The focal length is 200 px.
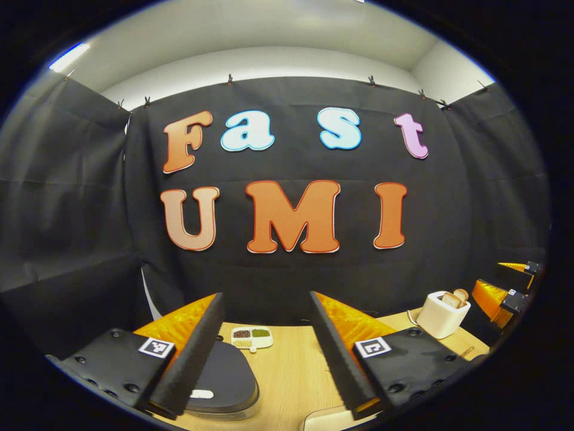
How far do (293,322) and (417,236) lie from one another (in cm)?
71.5

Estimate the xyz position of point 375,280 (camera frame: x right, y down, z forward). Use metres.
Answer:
(0.384, 0.308, 0.712)

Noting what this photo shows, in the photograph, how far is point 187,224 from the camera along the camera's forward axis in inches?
31.47

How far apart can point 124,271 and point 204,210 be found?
0.598 metres

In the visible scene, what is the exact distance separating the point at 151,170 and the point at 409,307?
160.5 cm

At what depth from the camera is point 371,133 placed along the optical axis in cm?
72.4

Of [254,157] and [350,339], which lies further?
[254,157]

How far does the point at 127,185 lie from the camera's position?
777 millimetres

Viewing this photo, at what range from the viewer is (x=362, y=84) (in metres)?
0.733

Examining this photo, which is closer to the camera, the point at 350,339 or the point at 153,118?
the point at 350,339

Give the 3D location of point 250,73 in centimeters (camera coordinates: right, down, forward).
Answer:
(-17.2, -91.5, 78.1)

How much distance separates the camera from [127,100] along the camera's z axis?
0.751m

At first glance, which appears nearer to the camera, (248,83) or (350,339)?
(350,339)

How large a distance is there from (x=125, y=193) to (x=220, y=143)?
2.084 ft

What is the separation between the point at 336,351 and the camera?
6.7 centimetres

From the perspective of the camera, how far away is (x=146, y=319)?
0.764 m

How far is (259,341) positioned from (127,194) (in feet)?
3.492

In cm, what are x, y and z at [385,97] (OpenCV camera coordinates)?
(54.2, -68.7, 71.3)

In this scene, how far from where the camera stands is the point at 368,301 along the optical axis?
70.9cm

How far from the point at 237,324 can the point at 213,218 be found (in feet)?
1.878

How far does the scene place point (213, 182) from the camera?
78.2 cm
